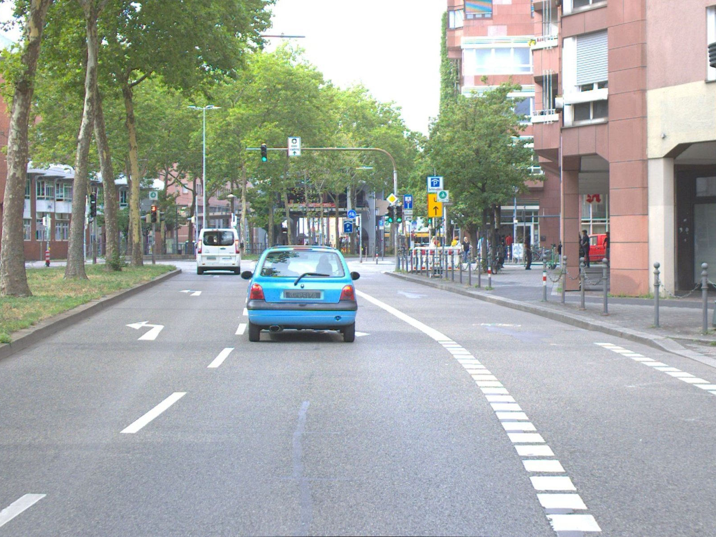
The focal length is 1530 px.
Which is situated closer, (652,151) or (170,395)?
(170,395)

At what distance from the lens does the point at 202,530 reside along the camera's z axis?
8100 millimetres

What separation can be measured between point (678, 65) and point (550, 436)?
23.4 m

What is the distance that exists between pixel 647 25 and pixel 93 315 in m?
14.8

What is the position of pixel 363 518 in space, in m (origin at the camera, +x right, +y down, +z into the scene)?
(0.03, 1.38, 8.48)

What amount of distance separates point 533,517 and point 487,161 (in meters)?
60.9

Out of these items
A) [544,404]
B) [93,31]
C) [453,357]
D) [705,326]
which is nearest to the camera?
[544,404]

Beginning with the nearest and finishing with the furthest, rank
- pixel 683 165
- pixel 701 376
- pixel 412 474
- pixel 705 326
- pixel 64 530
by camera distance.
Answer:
pixel 64 530 < pixel 412 474 < pixel 701 376 < pixel 705 326 < pixel 683 165

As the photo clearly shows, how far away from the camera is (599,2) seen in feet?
120

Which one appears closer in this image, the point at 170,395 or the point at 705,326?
the point at 170,395

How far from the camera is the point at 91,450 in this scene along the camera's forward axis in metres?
10.9

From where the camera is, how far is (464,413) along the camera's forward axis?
1334cm

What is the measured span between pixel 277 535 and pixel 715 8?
27.0 meters

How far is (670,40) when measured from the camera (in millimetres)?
34067

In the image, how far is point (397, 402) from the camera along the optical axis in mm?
14448

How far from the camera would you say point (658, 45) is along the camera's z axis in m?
34.4

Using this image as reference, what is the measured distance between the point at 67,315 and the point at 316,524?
712 inches

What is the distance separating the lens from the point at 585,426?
497 inches

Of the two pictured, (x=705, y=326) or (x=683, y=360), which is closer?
(x=683, y=360)

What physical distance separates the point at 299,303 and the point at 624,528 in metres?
13.2

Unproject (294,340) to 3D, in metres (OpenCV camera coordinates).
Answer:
(-0.93, 1.05, 22.42)

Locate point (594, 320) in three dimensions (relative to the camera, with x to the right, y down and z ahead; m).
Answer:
(4.25, 0.92, 27.59)

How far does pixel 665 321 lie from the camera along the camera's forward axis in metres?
26.5
